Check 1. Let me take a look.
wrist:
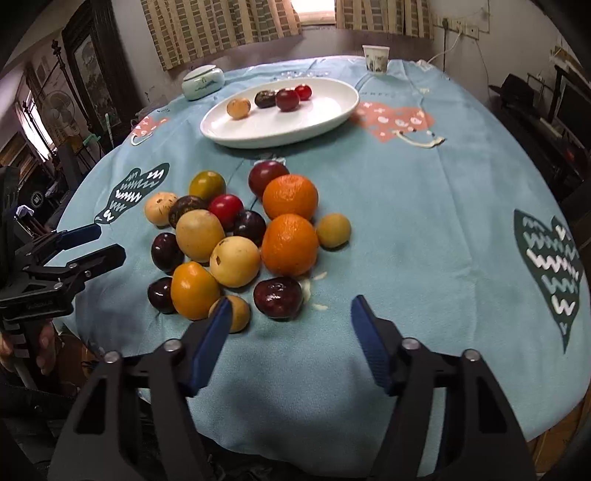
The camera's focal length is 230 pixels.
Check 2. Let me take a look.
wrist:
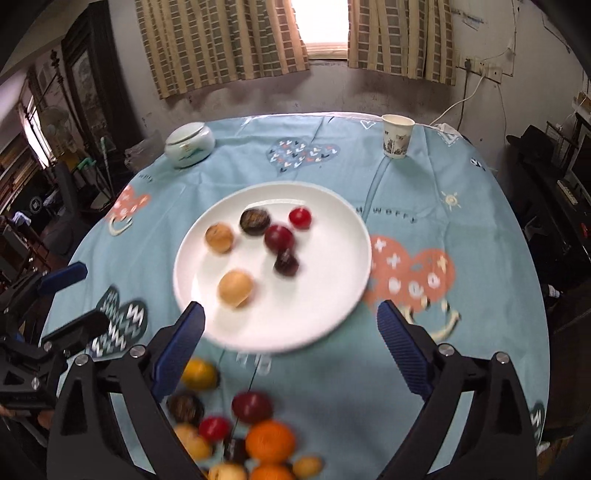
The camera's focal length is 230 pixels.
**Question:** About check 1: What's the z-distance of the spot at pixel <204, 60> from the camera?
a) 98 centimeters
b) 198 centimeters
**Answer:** a) 98 centimeters

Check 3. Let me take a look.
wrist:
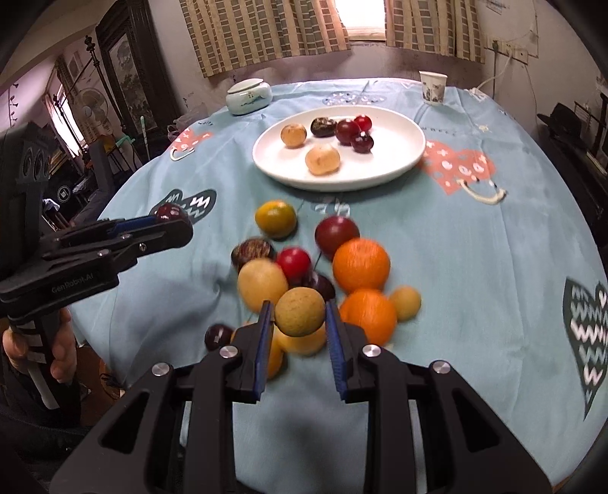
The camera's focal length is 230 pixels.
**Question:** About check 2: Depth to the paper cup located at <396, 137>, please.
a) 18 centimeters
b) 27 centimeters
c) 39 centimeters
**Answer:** c) 39 centimeters

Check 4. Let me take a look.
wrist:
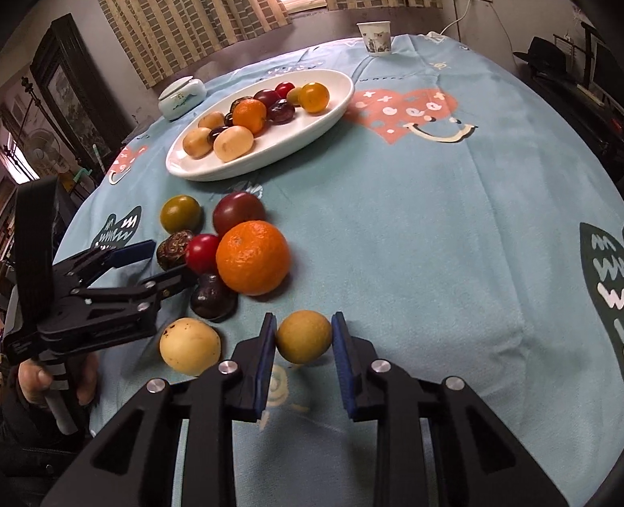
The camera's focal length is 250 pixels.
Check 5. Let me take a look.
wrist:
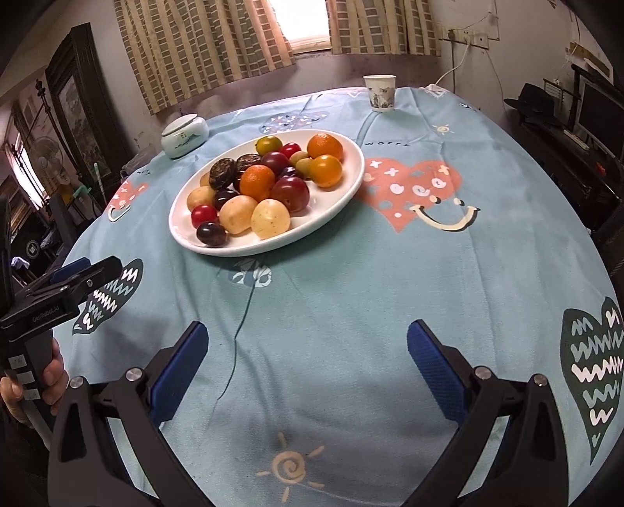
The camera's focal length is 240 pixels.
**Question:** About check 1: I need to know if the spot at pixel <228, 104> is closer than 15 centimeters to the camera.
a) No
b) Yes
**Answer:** a) No

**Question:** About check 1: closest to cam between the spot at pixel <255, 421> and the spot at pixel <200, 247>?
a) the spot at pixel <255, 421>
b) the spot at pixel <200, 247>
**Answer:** a) the spot at pixel <255, 421>

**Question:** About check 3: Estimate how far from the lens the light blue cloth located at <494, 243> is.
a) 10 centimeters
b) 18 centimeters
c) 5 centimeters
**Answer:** b) 18 centimeters

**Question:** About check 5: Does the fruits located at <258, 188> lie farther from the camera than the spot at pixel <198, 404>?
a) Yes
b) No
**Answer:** a) Yes

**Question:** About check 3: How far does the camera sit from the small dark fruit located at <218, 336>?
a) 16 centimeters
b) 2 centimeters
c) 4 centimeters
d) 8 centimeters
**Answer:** a) 16 centimeters

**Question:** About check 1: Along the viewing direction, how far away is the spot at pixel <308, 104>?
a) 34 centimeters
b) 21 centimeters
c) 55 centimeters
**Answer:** a) 34 centimeters

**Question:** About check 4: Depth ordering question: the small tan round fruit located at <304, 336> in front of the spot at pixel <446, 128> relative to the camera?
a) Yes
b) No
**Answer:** a) Yes

